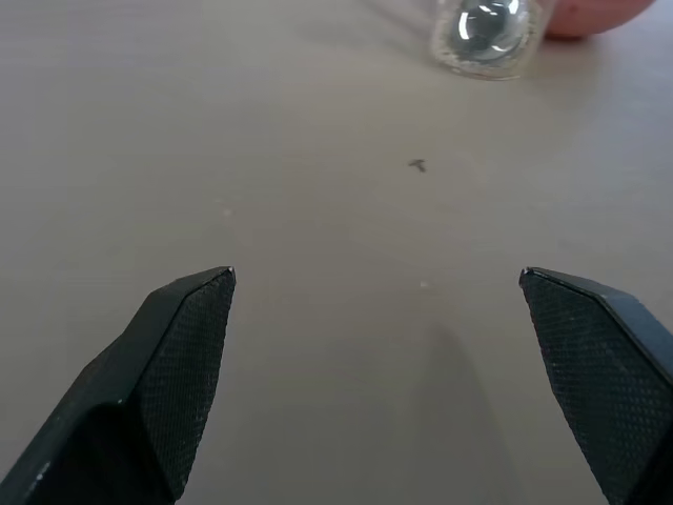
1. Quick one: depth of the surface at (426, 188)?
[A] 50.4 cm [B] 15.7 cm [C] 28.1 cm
B
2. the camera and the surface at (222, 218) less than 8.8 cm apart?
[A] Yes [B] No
B
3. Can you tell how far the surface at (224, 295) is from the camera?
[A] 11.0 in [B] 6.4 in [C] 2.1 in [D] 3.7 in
D
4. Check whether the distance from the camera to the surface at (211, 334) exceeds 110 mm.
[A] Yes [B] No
B
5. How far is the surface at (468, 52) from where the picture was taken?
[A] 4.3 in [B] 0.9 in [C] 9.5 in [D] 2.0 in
C
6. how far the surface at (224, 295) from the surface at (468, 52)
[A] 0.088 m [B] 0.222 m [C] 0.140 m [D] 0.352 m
B
